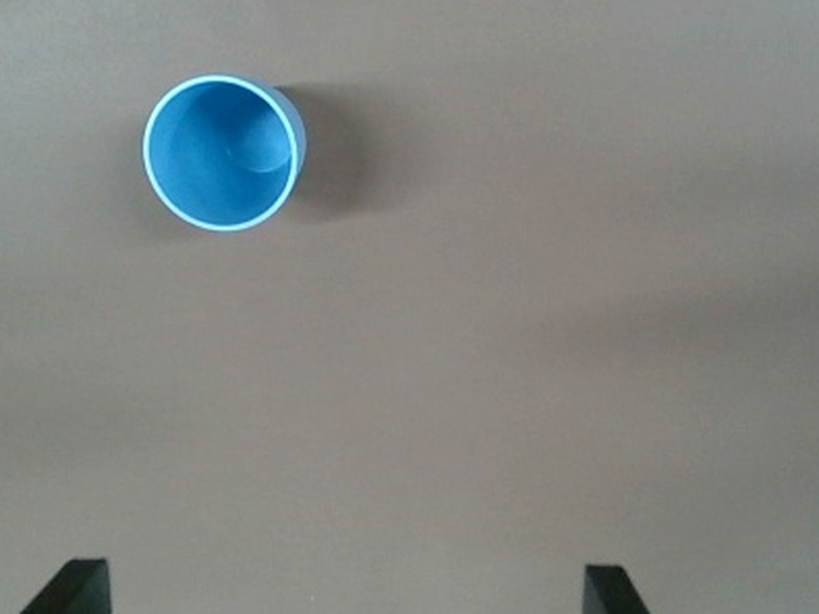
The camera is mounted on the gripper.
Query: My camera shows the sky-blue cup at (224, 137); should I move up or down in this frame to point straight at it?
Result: Move up in the image.
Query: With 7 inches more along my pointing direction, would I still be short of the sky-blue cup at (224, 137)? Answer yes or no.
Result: yes
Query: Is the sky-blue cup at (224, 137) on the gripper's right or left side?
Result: Hmm, left.
